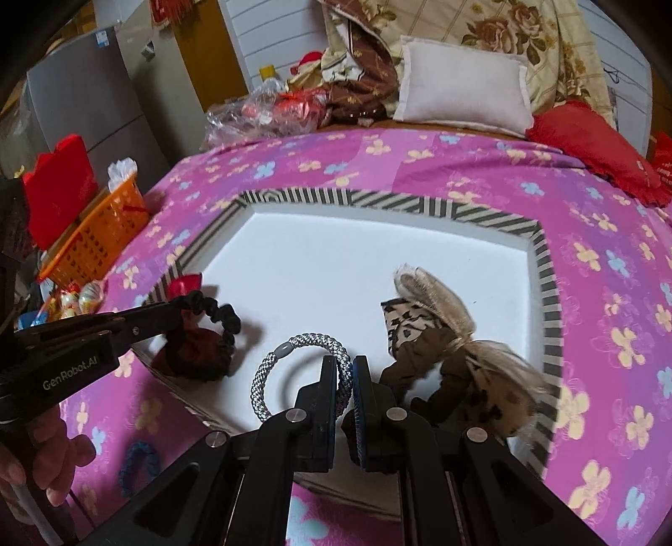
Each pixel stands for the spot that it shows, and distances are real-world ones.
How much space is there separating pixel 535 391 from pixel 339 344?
106 millimetres

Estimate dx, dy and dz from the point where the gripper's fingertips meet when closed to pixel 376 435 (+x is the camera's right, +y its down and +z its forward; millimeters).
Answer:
(10, 4, -62)

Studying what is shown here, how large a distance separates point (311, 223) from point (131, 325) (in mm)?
206

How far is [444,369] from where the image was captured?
12.8 centimetres

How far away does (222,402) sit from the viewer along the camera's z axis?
0.167 meters

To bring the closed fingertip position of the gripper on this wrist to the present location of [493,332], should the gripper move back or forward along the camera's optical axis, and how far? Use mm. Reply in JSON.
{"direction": "forward", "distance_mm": 28}

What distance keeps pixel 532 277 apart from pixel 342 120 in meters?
0.721

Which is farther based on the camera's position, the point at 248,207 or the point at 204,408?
the point at 248,207

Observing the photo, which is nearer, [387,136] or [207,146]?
[387,136]

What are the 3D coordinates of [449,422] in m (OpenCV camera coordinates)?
(0.060, 0.067, 0.120)

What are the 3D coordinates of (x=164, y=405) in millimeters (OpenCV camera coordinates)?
(-149, 93, 173)

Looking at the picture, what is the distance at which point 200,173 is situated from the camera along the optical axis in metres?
0.531

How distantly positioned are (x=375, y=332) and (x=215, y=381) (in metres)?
0.128

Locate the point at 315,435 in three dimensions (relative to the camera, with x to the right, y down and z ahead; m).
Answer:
(-0.007, 0.041, 0.069)

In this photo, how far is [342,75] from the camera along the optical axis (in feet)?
1.890

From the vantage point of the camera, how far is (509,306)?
0.544 feet

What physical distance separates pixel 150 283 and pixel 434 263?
35.0cm

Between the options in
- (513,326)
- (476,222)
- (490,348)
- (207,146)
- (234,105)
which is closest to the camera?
(490,348)

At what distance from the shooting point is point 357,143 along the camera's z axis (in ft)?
1.400

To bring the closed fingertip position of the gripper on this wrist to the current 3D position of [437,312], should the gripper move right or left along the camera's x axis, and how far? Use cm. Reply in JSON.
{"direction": "right", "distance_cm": 5.6}

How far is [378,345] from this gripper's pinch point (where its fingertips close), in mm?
51

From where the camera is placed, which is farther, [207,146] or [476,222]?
[207,146]

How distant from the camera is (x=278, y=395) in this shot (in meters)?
0.163

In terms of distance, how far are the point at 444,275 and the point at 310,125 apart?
2.153 ft

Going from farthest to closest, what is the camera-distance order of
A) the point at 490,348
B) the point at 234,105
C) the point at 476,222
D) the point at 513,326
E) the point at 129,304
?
the point at 234,105
the point at 129,304
the point at 476,222
the point at 513,326
the point at 490,348

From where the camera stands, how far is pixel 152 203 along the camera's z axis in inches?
18.92

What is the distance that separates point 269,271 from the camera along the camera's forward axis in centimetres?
24.1
